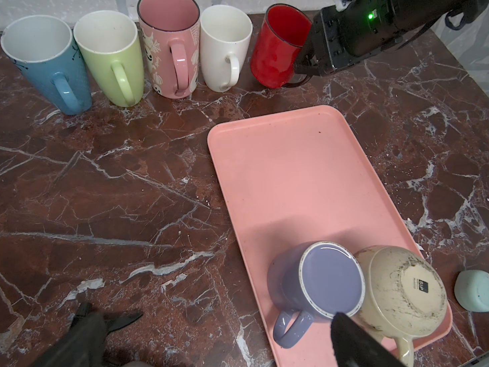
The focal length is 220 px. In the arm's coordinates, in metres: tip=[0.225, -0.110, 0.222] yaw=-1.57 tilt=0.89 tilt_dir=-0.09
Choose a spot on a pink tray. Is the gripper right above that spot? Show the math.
Pink tray: pixel (302, 188)
Spot straight below the gripper: (198, 314)
Gap right in the image ≈ 0.166 m
Gap up in the image ≈ 0.176 m
Image right, in the arm's axes = (cos(yaw), sin(yaw)) = (cos(-1.57), sin(-1.57)) = (0.001, -1.000)
Image up, in the arm's axes = (-sin(yaw), cos(yaw)) = (1.000, 0.001)
Move = gap right · image right + gap up · image up = 0.166 · (0.001, -1.000) + 0.176 · (1.000, 0.001) = (0.176, -0.166) m
Target = tip + move = (0.225, -0.110) + (0.176, -0.166) = (0.401, -0.276) m
Distance to move = √(0.176² + (-0.166)²) = 0.242 m
Lined up (within 0.02 m)? 0.242 ≥ 0.02, so no
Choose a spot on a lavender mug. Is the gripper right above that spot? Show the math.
Lavender mug: pixel (315, 275)
Spot straight below the gripper: (198, 314)
Gap right in the image ≈ 0.119 m
Gap up in the image ≈ 0.036 m
Image right, in the arm's axes = (cos(yaw), sin(yaw)) = (cos(-1.57), sin(-1.57)) = (0.001, -1.000)
Image up, in the arm's axes = (-sin(yaw), cos(yaw)) = (1.000, 0.001)
Move = gap right · image right + gap up · image up = 0.119 · (0.001, -1.000) + 0.036 · (1.000, 0.001) = (0.036, -0.119) m
Target = tip + move = (0.225, -0.110) + (0.036, -0.119) = (0.261, -0.229) m
Distance to move = √(0.036² + (-0.119)²) = 0.124 m
Lined up (within 0.02 m)? 0.124 ≥ 0.02, so no
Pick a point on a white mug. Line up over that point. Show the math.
White mug: pixel (227, 24)
Spot straight below the gripper: (198, 314)
Gap right in the image ≈ 0.029 m
Gap up in the image ≈ 0.407 m
Image right, in the arm's axes = (cos(yaw), sin(yaw)) = (cos(-1.57), sin(-1.57)) = (0.001, -1.000)
Image up, in the arm's axes = (-sin(yaw), cos(yaw)) = (1.000, 0.001)
Move = gap right · image right + gap up · image up = 0.029 · (0.001, -1.000) + 0.407 · (1.000, 0.001) = (0.407, -0.029) m
Target = tip + move = (0.225, -0.110) + (0.407, -0.029) = (0.632, -0.139) m
Distance to move = √(0.407² + (-0.029)²) = 0.408 m
Lined up to begin with (within 0.02 m)? 0.408 ≥ 0.02, so no
